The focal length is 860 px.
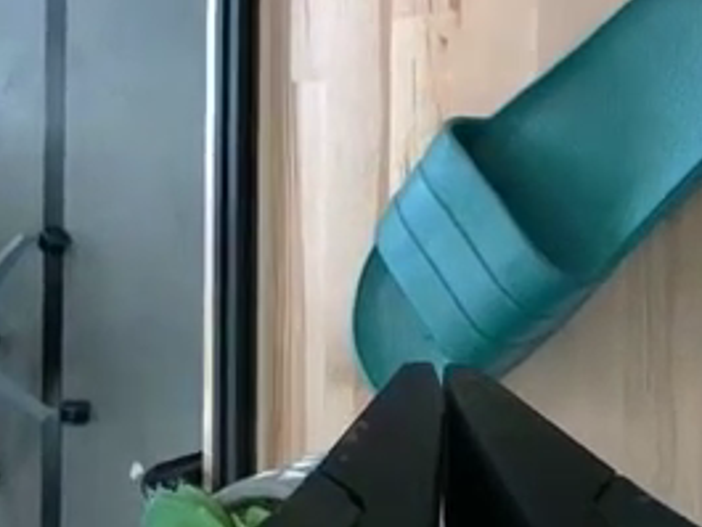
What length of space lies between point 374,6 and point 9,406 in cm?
186.9

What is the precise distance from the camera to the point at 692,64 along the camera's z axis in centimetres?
36.2

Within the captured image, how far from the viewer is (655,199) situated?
0.371m

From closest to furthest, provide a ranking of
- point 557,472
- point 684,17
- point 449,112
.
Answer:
point 557,472
point 684,17
point 449,112

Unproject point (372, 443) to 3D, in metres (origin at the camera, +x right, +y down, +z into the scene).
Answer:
(0.002, 0.017, 0.079)

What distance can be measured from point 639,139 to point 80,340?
1.749 metres

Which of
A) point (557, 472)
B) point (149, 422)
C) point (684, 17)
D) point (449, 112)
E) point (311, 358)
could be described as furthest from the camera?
point (149, 422)

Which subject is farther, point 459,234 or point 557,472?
point 459,234

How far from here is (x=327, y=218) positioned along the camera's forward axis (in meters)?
0.503

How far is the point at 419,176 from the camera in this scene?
41.2cm

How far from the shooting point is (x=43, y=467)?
6.609ft

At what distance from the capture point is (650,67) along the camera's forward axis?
0.374m

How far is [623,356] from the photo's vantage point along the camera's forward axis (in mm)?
406

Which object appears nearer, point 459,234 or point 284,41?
point 459,234

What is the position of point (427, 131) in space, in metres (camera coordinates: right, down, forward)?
(0.042, -0.072, 0.465)

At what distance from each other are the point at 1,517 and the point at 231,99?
189.4cm

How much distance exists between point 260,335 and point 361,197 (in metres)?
0.110

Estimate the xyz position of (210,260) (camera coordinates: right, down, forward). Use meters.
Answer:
(-0.087, -0.002, 0.537)

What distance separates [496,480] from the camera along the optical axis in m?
0.074

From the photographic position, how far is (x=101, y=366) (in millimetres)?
1909

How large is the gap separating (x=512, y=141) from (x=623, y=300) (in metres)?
0.093

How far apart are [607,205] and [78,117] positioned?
1758 mm
